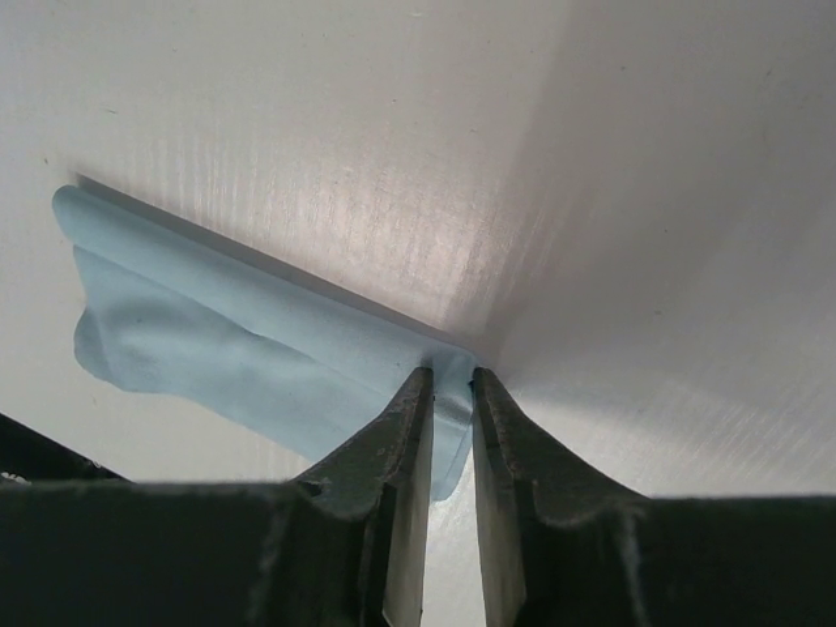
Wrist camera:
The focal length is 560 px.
Does the TCP fall short of the light-blue cloth seen at (207, 332) after 2 inches along its heading? Reply YES or NO.
Answer: NO
Lateral offset, tool tip to the light-blue cloth seen at (207, 332)? Use a full sentence.
Answer: Relative to the jaws, the side-to-side position of the light-blue cloth seen at (207, 332) is 3.0 inches to the left.
